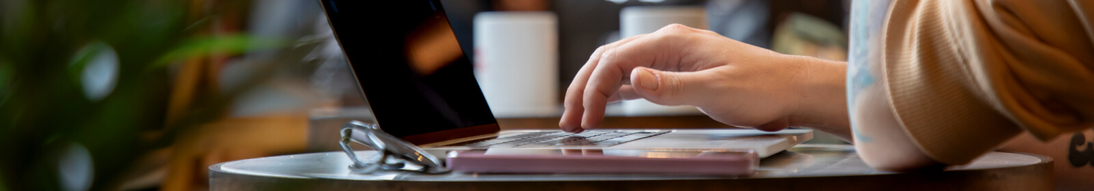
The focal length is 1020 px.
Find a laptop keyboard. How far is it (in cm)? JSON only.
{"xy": [565, 139], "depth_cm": 55.2}
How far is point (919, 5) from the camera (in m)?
0.404
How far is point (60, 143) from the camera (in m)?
0.257
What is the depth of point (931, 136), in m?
0.393
